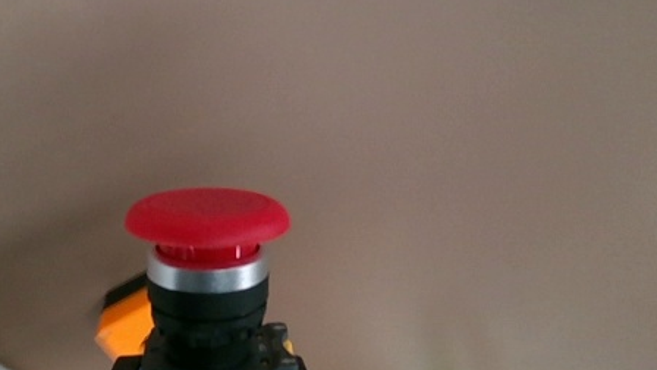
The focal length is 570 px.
(1) Okay, and how long is the red-capped button? No need to be exact. Write numbers in words.
Solution: Four centimetres.
